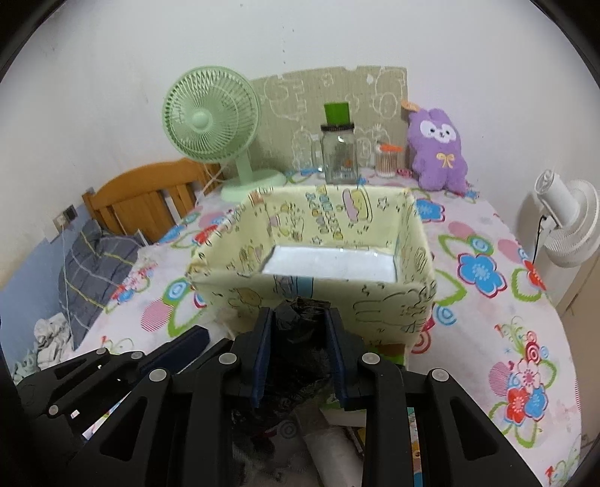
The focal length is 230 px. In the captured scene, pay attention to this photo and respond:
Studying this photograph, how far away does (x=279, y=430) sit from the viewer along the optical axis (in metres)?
0.154

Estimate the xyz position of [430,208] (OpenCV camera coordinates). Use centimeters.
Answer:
(24.8, -9.2, 37.7)

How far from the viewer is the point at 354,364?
0.076 m

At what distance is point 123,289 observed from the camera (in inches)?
13.16

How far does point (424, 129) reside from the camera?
1.325ft

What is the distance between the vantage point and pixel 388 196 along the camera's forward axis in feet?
0.799

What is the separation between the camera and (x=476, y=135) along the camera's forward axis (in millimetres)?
423

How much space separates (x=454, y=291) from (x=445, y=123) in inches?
16.60

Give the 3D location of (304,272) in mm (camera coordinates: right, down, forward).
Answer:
(8, 19, 283)

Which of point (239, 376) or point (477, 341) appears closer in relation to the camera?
point (239, 376)

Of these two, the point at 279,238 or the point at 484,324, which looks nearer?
the point at 484,324

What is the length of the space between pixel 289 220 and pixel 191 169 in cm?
53.4

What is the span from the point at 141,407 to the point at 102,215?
134.3 cm

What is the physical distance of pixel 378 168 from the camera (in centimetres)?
50.8

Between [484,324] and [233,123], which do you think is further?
[233,123]

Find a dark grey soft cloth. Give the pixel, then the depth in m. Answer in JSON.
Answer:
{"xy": [300, 318], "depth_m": 0.117}

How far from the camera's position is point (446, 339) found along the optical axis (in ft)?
0.614

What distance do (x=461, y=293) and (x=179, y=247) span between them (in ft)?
1.544
